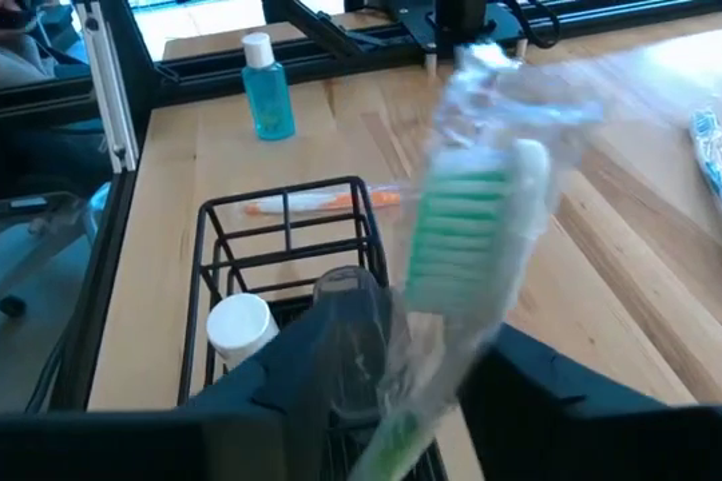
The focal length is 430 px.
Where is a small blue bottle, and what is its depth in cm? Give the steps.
Location: (264, 79)
Endpoints: (254, 34), (278, 140)
Size in pixels = √((278 − 254)² + (140 − 34)²) = 109 px
True size ≈ 9.2 cm
Depth = focal length × true size ÷ size in pixels = 430 × 9.2 ÷ 109 = 36.3 cm
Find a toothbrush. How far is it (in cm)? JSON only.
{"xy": [482, 206], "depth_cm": 7.8}
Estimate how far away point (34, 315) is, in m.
1.34
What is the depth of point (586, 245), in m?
0.29
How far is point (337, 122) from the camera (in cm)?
42.0
